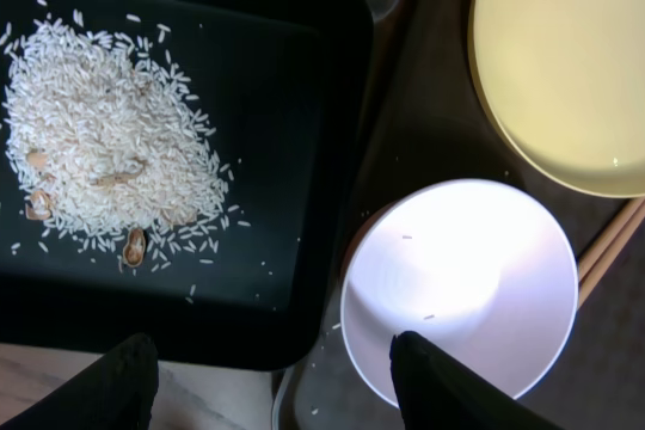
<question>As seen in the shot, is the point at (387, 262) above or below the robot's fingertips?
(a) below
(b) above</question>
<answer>b</answer>
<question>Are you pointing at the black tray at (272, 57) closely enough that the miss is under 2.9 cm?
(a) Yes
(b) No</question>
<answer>b</answer>
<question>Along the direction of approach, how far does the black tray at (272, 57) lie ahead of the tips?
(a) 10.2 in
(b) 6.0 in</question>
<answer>b</answer>
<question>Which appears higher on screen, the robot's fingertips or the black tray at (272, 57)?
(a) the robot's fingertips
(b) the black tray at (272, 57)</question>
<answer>b</answer>
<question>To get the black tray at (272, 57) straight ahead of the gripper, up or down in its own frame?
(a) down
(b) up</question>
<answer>b</answer>
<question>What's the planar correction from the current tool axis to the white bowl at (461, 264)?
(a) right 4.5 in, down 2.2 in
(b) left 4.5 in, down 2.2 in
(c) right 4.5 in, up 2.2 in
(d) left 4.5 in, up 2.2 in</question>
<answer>a</answer>
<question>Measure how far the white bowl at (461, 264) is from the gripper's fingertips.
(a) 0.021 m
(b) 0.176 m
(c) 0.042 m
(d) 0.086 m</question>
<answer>b</answer>
